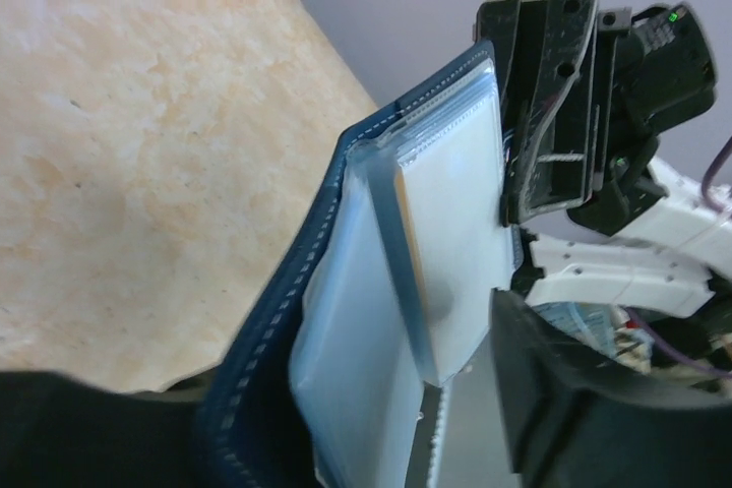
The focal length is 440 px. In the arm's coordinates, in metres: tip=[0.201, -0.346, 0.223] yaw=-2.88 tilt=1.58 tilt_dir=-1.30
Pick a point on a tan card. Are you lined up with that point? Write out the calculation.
Tan card: at (410, 239)
Where the gripper would land if lowered vertically: (139, 426)
Gap right in the image ≈ -0.030 m, after correcting for the viewing angle (in raw pixels, the point is right of the landing spot)
Gap up in the image ≈ -0.004 m
Image right, in the arm's axes = (cos(yaw), sin(yaw)) = (cos(-2.88), sin(-2.88)) = (-0.966, -0.259)
Image up, in the arm's axes = (-sin(yaw), cos(yaw)) = (0.259, -0.966)
Move = gap right · image right + gap up · image up = -0.030 · (-0.966, -0.259) + (-0.004) · (0.259, -0.966) = (0.028, 0.012) m
New position = tip + move = (0.201, -0.346) + (0.028, 0.012) = (0.229, -0.334) m
Length of the move = √(0.028² + 0.012²) = 0.030 m
Lined up (within 0.02 m)? 0.030 ≥ 0.02, so no
